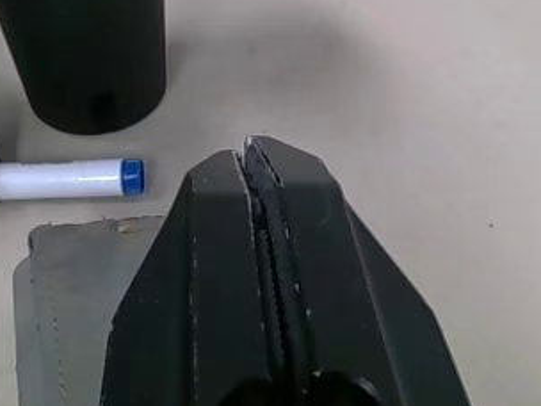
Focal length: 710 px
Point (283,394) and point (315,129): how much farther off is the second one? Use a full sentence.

Compared with point (283,394), point (315,129) is farther from the lens by 22 cm.

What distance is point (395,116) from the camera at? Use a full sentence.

The distance between the lens and point (395,116) is 29 cm.

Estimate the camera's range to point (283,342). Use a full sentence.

The picture puts point (283,342) at a depth of 7 cm.

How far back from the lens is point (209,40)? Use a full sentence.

From the viewpoint of this photo, point (209,40) is 33 cm away.

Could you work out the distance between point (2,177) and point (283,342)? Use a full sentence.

Point (2,177) and point (283,342) sit about 21 cm from each other.

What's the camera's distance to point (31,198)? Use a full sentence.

Along the camera's viewing axis, point (31,198) is 26 cm out.

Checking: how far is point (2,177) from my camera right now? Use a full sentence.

Relative to the camera, point (2,177) sits at a depth of 25 cm.

